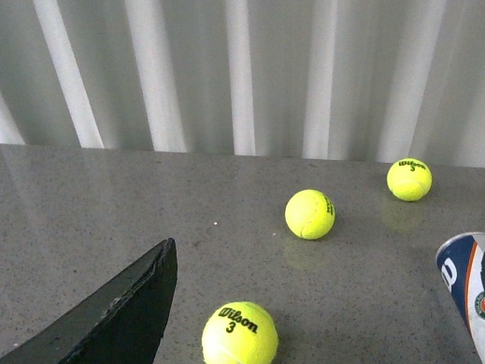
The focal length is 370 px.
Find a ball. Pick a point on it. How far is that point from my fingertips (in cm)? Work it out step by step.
Where the fingertips would meet: at (325, 255), depth ~ 10.2 cm
Ball: at (240, 341), depth ~ 31.3 cm
Forward = object depth - fingertip depth = 31.3 - 10.2 = 21.1 cm
Right of the fingertips ~ -5.2 cm
Down from the fingertips ~ 11.7 cm
Straight-line distance = sqrt(forward**2 + right**2 + down**2) = sqrt(21.1**2 + (-5.2)**2 + 11.7**2) = 24.7 cm
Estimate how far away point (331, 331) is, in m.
0.391
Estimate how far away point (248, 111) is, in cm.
66.3
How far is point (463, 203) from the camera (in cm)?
61.6
